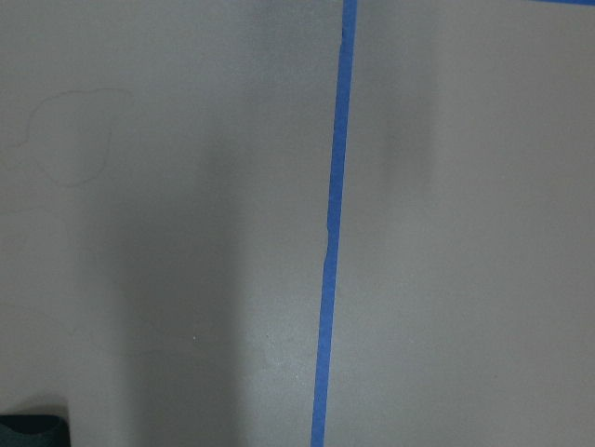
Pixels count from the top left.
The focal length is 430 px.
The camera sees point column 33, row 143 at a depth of 313mm.
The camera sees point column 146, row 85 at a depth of 311mm.
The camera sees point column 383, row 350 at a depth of 327mm.
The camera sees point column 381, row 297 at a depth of 324mm.
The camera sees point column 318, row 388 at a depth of 328mm.
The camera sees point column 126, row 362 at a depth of 325mm.
